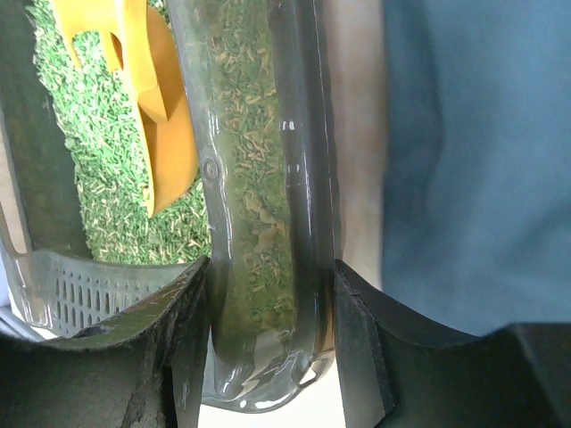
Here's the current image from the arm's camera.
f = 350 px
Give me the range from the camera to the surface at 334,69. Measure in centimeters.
15
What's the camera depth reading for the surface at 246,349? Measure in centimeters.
12
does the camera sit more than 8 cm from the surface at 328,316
Yes
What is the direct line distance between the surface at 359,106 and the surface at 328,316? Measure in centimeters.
9
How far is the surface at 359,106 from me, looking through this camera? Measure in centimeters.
15
